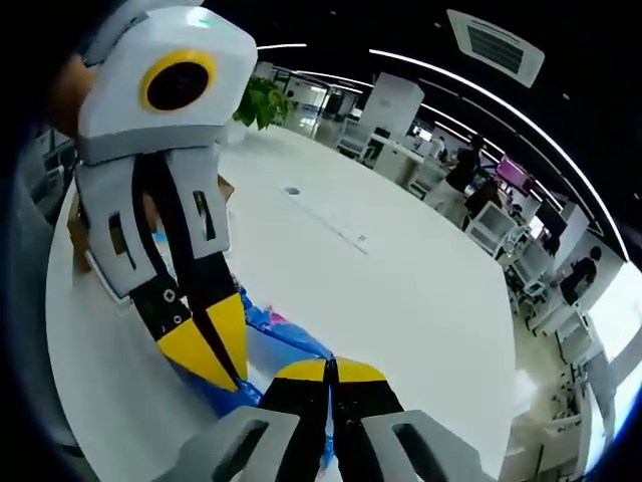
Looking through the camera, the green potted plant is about 55.5 cm away.
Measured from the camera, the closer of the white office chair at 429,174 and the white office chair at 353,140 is the white office chair at 429,174.
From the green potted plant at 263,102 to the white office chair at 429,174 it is 252.8 cm.
